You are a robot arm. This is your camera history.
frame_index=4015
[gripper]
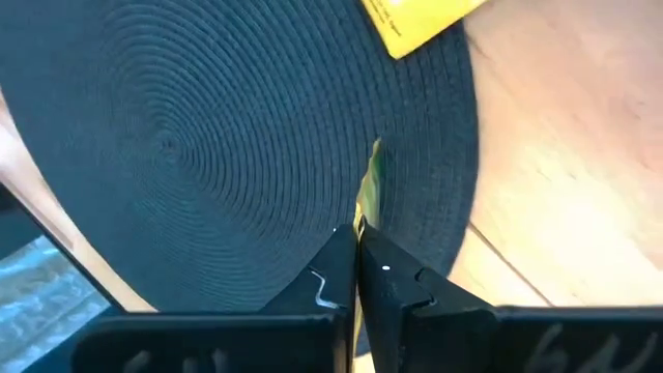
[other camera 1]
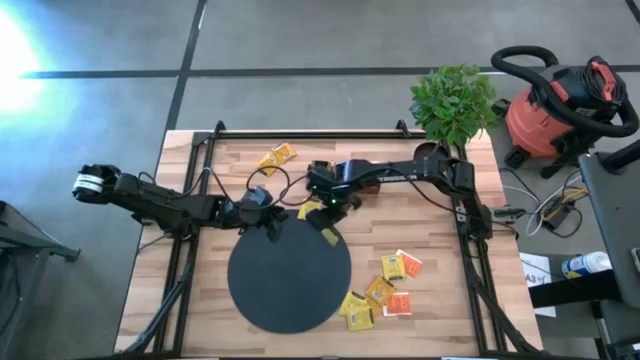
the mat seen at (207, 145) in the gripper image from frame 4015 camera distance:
208 mm
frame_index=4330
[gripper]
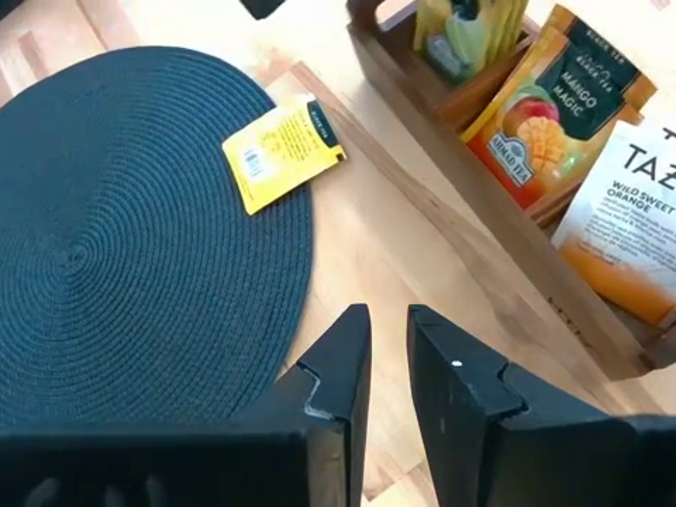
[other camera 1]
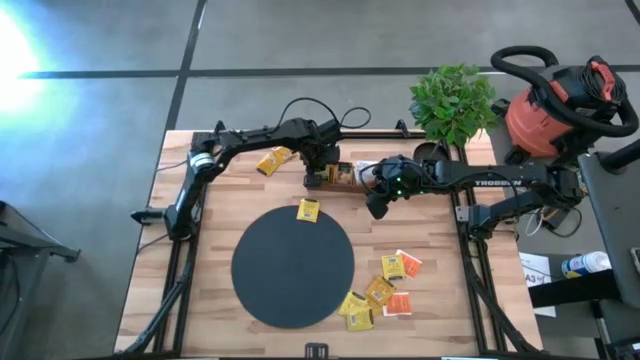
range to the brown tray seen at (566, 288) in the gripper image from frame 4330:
202 mm
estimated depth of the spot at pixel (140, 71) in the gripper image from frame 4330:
388 mm
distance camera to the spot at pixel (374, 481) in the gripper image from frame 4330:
243 mm
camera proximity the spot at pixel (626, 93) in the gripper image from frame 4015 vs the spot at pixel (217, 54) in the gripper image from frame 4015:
The spot at pixel (626, 93) in the gripper image from frame 4015
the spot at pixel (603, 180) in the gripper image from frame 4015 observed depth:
126 mm
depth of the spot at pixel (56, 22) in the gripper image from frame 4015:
225 mm
